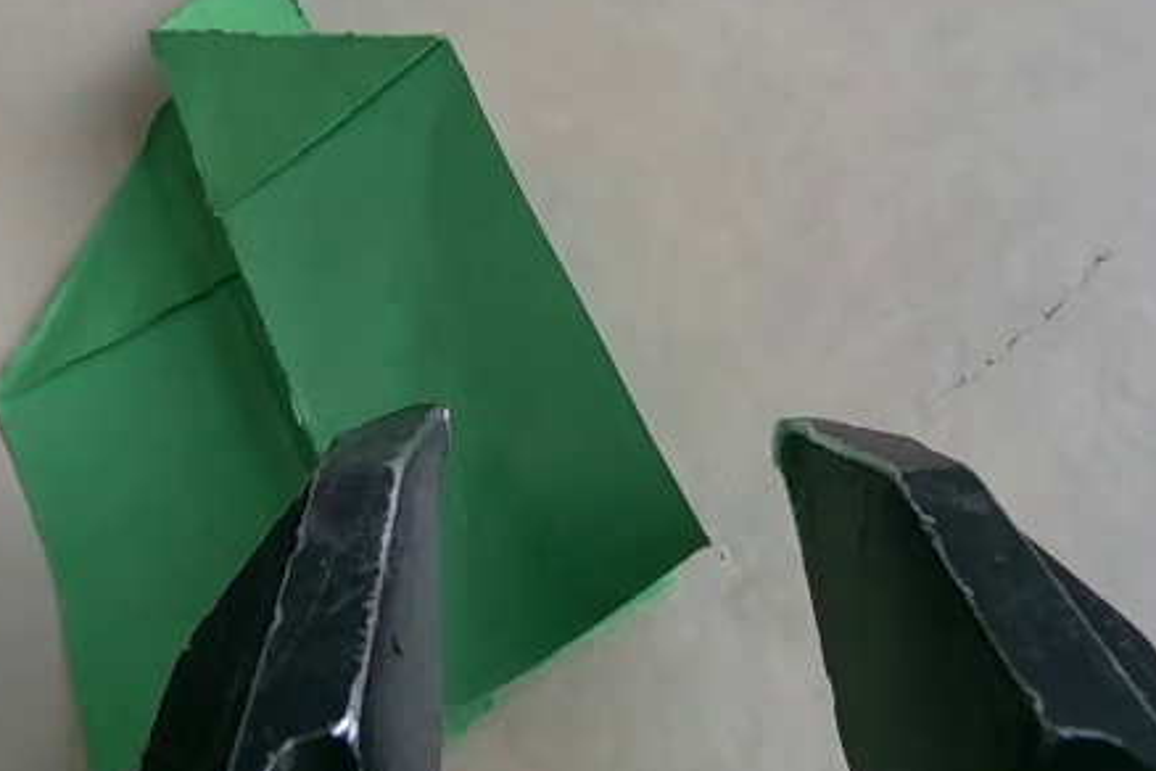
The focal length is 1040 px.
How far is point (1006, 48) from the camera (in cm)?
16.1
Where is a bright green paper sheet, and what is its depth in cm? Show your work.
Location: (320, 257)
Edges: (33, 503), (544, 240)
Size in pixels = √((544 - 33)² + (503 - 240)²) = 575 px
Actual size ≈ 8.0 cm
Distance = focal length · actual size / size in pixels = 1040 · 8.0 / 575 = 14.5 cm
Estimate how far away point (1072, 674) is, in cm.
6.1
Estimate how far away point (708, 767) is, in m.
0.11
